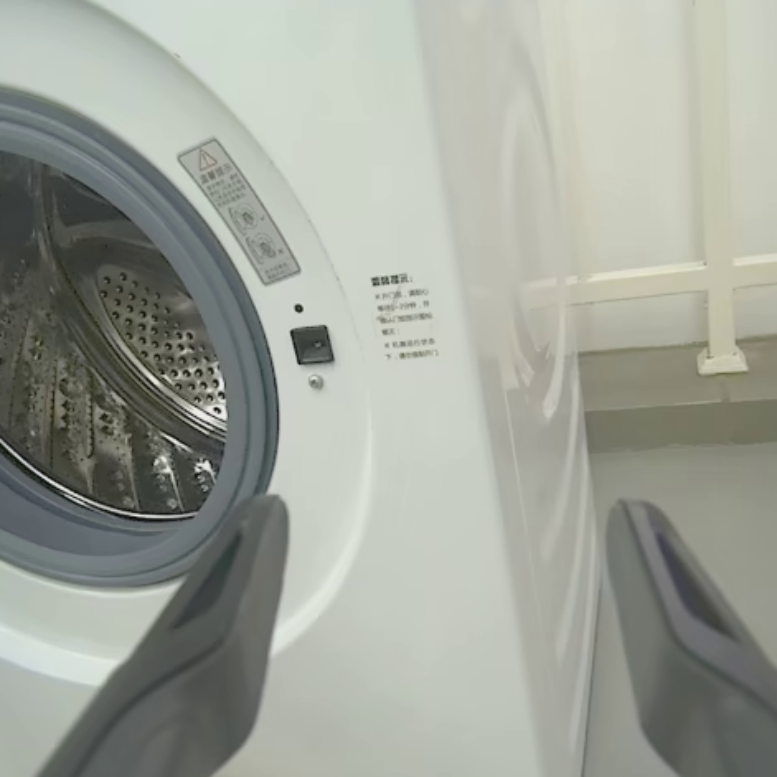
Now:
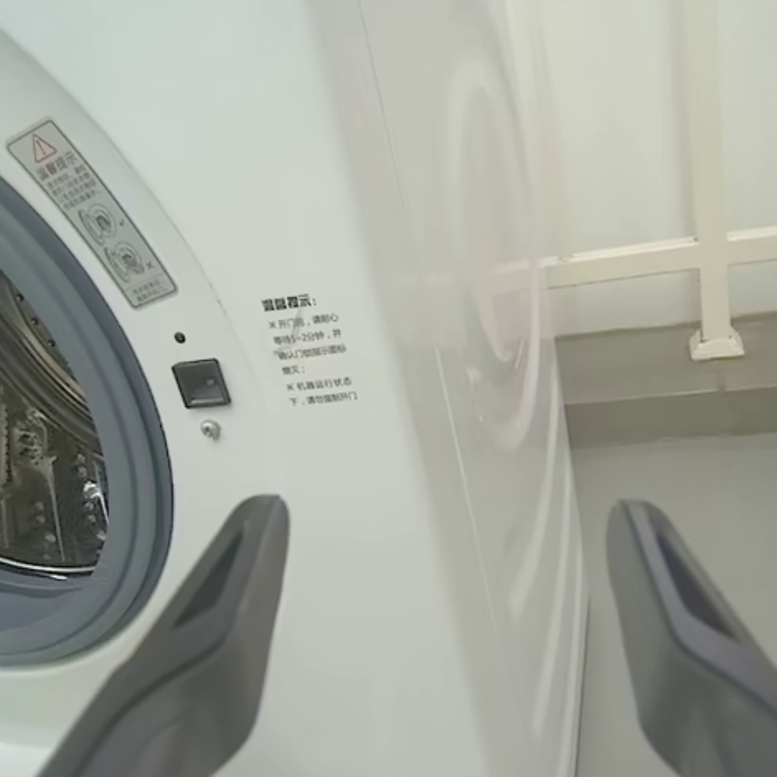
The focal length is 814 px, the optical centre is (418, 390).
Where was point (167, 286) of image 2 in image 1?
[293, 267]
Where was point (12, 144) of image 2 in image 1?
[182, 156]
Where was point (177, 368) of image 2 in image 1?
[294, 332]
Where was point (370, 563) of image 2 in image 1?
[437, 491]
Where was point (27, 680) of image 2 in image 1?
[132, 602]
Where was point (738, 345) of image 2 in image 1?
[742, 362]
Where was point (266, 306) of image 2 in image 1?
[374, 281]
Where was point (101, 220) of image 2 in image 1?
[246, 215]
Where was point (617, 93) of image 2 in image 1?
[638, 128]
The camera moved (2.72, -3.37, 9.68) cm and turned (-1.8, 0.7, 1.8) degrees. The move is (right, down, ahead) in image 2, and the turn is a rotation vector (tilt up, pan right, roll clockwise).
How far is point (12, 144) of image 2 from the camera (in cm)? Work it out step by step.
In image 1: (182, 156)
Lens distortion: small
With the camera's turn undone = (182, 156) rotated by (1.8, -0.7, -1.8) degrees = (161, 135)
Shift in x = 161 - 12 = 149 px
Pixels from centre = 161 - 418 = -257 px
Depth = (focal length · move right - pixels from centre · move ahead) / shift = (814 · 2.72 - (-257) · 9.68) / 149 = (2214.08 - (-2487.76)) / 149 = 4701.84 / 149 = 31.6 cm
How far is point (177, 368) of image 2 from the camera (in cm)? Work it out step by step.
In image 1: (294, 332)
Lens distortion: small
With the camera's turn undone = (294, 332) rotated by (1.8, -0.7, -1.8) degrees = (281, 310)
Shift in x = 281 - 177 = 104 px
Pixels from centre = 281 - 418 = -137 px
Depth = (focal length · move right - pixels from centre · move ahead) / shift = (814 · 2.72 - (-137) · 9.68) / 104 = (2214.08 - (-1326.16)) / 104 = 3540.24 / 104 = 34.0 cm
